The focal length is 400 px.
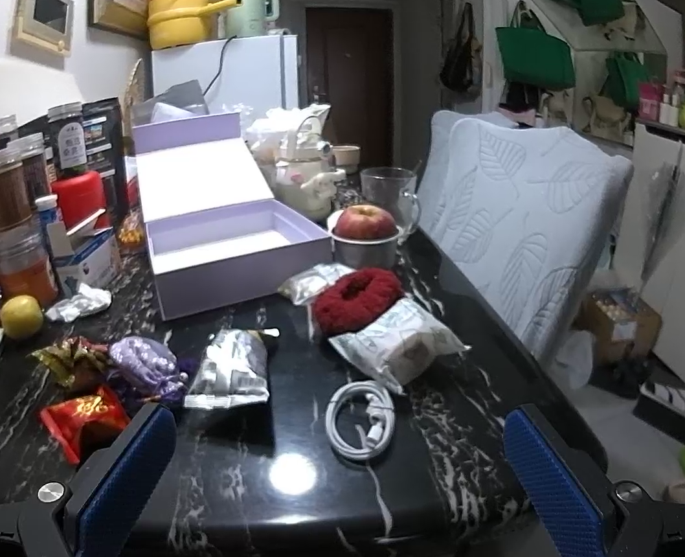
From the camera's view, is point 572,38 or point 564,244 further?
point 572,38

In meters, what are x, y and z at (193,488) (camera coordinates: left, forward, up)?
(0.101, 0.230, -0.141)

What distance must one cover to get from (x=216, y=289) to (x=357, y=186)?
634 mm

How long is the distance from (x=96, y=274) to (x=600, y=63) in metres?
2.747

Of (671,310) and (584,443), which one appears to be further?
(671,310)

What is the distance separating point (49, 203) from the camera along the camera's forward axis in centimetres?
42.0

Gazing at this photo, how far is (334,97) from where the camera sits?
3.843 meters

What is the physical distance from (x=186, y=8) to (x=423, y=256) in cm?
114.9

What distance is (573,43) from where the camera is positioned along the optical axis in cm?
180.2

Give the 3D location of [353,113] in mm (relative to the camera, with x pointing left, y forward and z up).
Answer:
(-120, 3919, 1728)

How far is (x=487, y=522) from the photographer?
8.44 inches

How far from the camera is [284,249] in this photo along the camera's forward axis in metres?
0.468

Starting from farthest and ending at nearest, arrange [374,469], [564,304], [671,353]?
[671,353], [564,304], [374,469]

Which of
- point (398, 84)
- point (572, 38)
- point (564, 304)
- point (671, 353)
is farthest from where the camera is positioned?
point (398, 84)

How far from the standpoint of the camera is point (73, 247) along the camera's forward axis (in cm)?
43.3

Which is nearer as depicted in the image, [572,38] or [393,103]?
[572,38]

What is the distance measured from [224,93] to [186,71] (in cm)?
16.1

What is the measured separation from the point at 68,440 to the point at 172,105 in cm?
81.5

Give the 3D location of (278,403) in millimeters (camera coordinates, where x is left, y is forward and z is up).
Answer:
(52, 311, -101)

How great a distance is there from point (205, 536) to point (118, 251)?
18.87 inches

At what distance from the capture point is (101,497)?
64 mm

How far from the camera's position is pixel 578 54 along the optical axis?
183.8 centimetres

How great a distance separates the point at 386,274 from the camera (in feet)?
1.362
